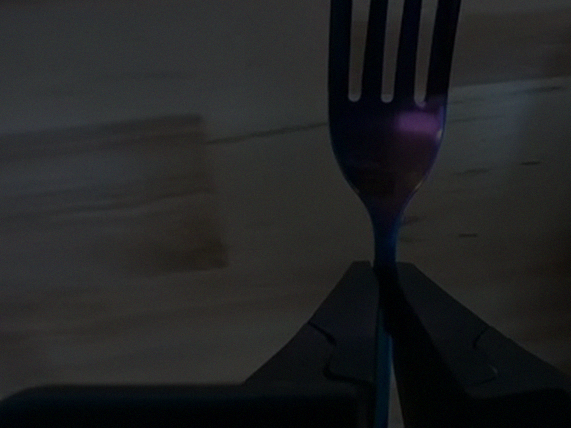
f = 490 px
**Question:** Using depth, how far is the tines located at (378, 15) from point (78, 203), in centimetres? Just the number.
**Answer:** 9.9

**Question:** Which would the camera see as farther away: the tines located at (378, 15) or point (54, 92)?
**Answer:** point (54, 92)

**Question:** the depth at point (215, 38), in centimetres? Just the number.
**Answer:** 13.5

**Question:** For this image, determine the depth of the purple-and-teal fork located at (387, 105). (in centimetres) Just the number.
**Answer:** 10.0

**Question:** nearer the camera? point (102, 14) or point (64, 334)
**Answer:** point (102, 14)

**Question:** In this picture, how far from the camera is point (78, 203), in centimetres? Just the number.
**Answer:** 14.8

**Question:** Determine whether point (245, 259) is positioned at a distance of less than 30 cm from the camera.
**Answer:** Yes.

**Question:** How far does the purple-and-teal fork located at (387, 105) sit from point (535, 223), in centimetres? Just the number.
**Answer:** 7.2

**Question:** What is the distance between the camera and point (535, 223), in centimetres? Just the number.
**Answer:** 14.1

